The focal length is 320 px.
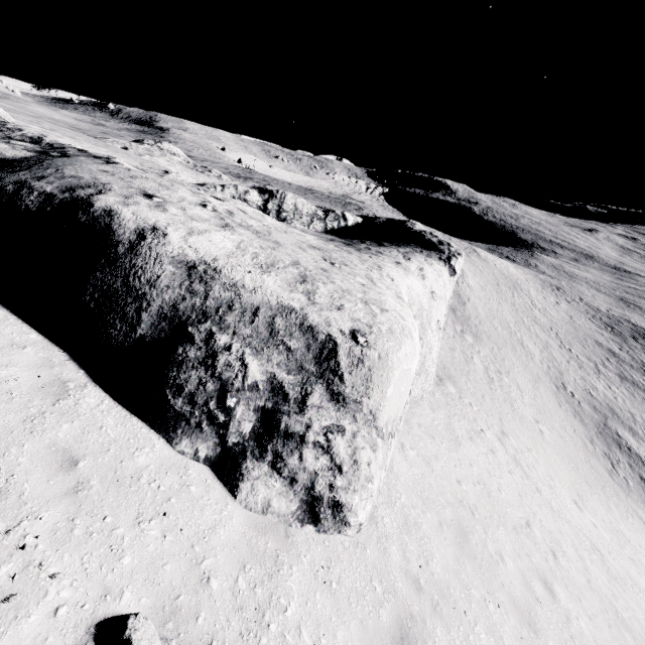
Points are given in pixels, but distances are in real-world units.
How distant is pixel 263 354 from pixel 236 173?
64848mm

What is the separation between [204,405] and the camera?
566cm

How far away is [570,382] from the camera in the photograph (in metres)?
35.6

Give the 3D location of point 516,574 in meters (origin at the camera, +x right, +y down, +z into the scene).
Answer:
(4.99, 6.49, 8.29)

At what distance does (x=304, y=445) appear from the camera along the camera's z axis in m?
5.95

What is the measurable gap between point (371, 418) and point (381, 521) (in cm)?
221

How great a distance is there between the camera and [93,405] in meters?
5.25

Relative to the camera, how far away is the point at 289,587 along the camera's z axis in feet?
15.2

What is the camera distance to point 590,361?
1650 inches

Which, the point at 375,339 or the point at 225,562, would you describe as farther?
the point at 375,339

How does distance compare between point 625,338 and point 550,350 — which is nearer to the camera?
point 550,350

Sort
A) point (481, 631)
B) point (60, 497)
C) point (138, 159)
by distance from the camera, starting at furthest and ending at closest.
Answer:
point (138, 159), point (481, 631), point (60, 497)

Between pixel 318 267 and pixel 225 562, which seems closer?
pixel 225 562

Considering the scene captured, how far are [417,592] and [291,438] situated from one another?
3617 millimetres

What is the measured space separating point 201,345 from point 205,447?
71.6 inches

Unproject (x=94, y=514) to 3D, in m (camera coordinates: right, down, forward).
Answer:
(-2.86, 2.41, 4.04)

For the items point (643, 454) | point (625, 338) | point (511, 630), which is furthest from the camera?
point (625, 338)

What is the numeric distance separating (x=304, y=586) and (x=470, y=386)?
21.5 metres

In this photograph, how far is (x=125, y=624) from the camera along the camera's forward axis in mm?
3279

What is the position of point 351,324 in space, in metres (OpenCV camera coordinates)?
(0.65, 0.03, 7.27)

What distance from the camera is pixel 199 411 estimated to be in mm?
5637

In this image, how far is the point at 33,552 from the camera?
346cm

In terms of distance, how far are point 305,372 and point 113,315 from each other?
12.3 feet
